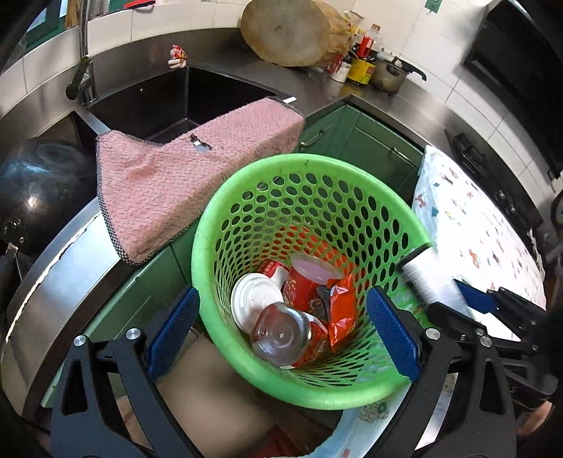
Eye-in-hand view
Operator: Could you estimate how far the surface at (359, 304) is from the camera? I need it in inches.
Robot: 12.1 in
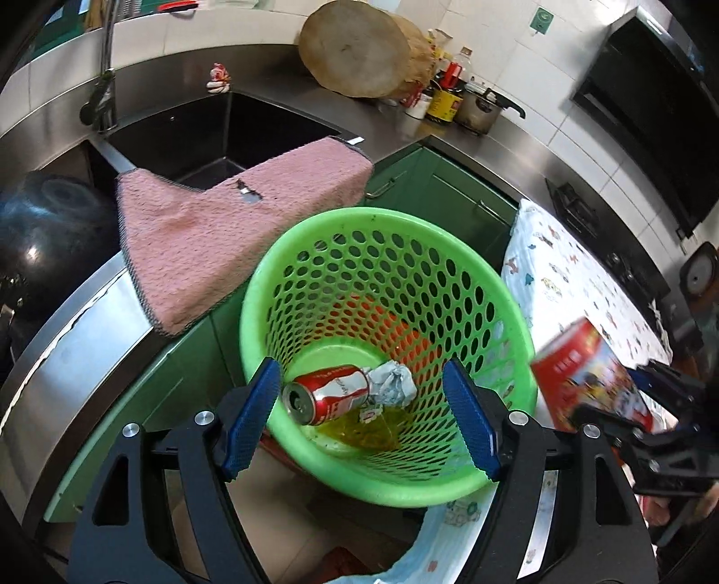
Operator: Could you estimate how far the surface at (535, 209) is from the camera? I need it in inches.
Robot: 21.3 in
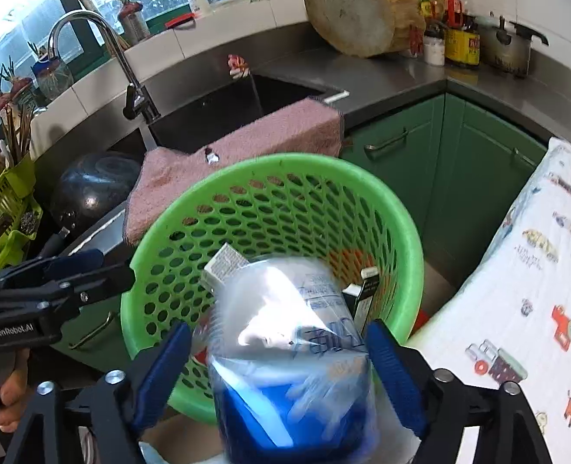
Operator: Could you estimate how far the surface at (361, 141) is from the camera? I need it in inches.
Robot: 18.6 in
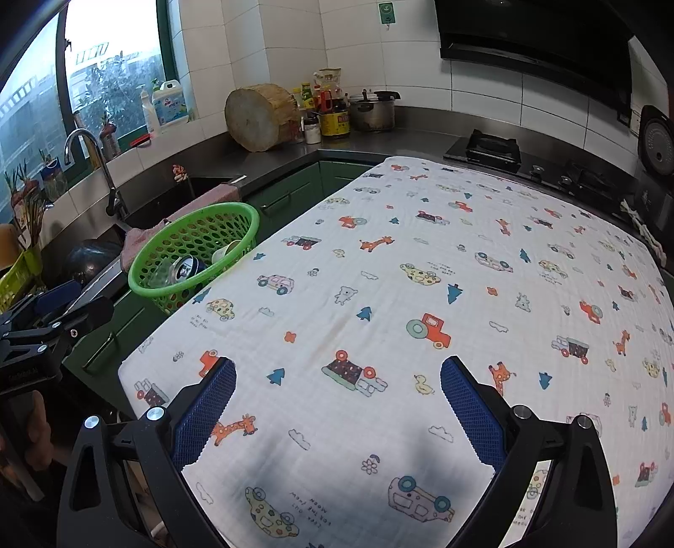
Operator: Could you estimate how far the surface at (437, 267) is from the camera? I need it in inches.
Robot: 11.9 in
